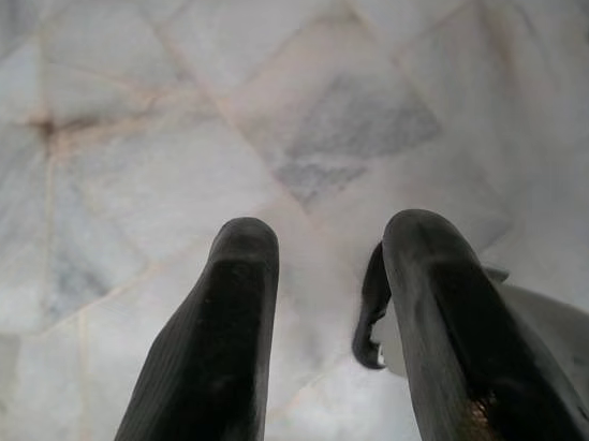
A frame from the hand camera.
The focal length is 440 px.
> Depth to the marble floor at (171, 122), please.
25.2 inches
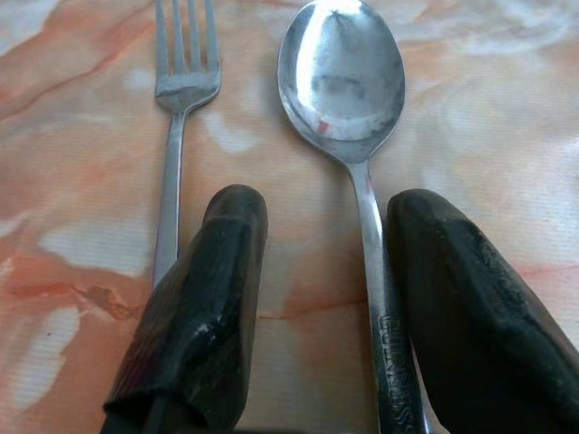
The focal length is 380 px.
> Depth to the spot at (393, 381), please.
3.2 inches
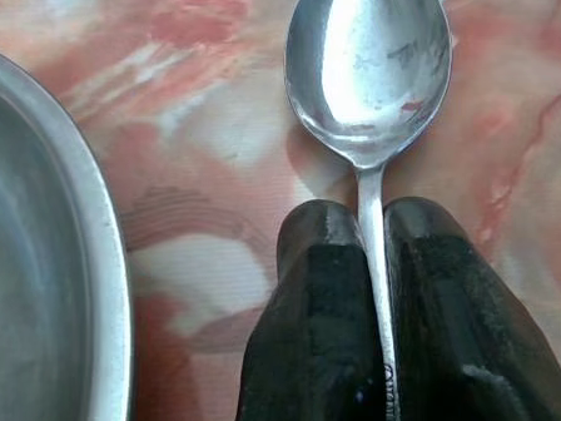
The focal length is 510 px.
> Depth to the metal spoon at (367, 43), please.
4.6 inches
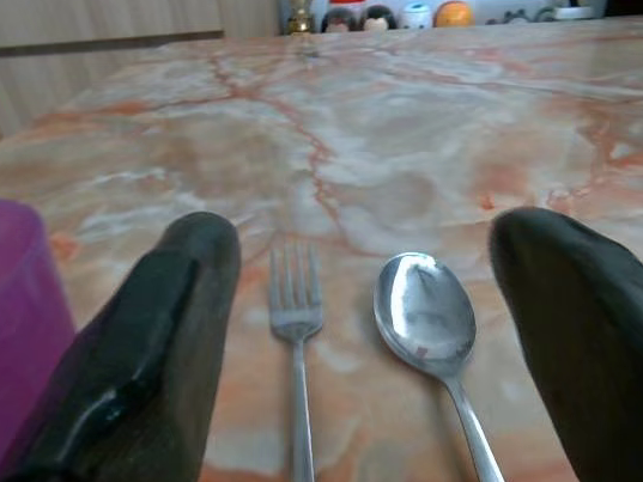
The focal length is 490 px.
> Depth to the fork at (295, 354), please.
7.5 inches
